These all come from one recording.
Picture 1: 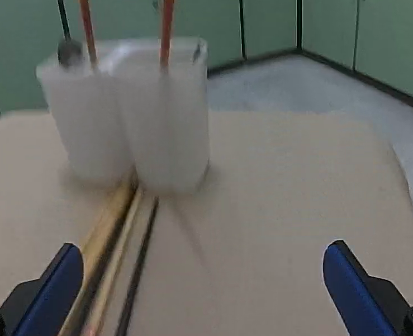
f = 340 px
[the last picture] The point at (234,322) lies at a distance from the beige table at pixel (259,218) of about 10.0 cm.
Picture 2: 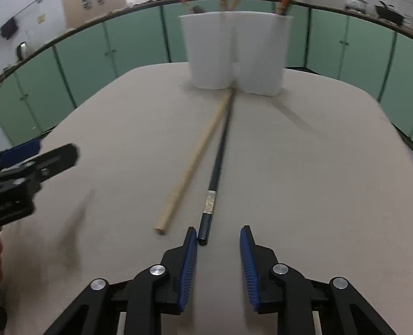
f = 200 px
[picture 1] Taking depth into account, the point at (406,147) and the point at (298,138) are 106.7 cm apart.
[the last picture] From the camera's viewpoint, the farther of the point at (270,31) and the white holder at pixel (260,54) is the white holder at pixel (260,54).
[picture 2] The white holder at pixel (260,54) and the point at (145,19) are 142.2 cm apart.
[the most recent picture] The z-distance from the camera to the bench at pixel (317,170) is 15.7 cm.
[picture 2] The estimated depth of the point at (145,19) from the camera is 113.2 cm.
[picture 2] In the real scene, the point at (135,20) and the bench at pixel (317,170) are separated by 158.6 cm, point to point.
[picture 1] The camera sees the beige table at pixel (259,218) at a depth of 28.5 cm.
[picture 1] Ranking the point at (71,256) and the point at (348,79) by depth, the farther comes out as the point at (348,79).
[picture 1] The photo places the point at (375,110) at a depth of 146.2 cm.
